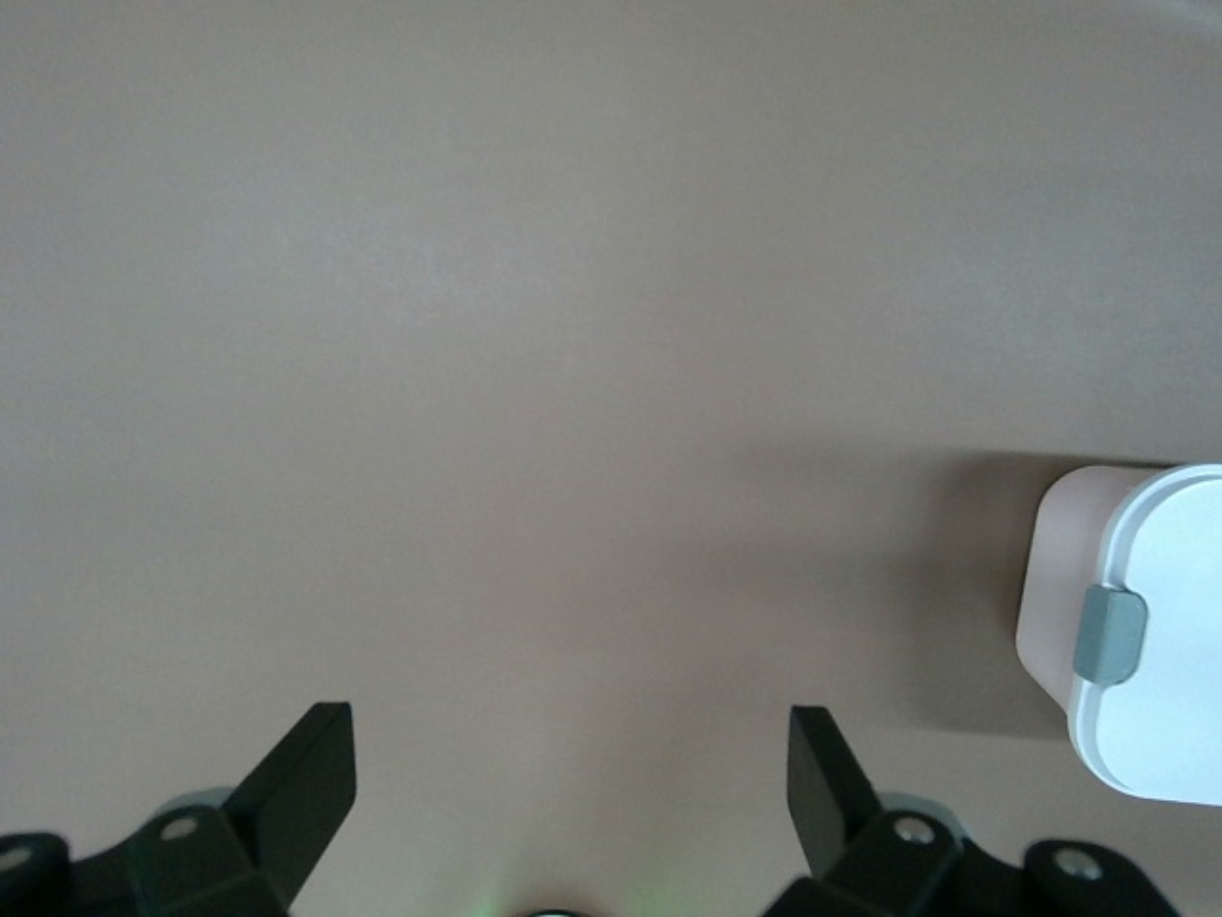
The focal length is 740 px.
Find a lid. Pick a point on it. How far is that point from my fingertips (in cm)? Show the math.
Where the fingertips would meet: pixel (570, 746), depth ≈ 16.4 cm
Lid: pixel (1148, 658), depth ≈ 49.1 cm
Forward = object depth - fingertip depth = 49.1 - 16.4 = 32.7 cm
Right of the fingertips ≈ 36.7 cm
Down from the fingertips ≈ 6.6 cm
Straight-line distance = sqrt(forward^2 + right^2 + down^2) = sqrt(32.7^2 + 36.7^2 + 6.6^2) = 49.6 cm
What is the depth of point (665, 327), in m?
0.615
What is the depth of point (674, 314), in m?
0.613
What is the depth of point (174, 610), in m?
0.667
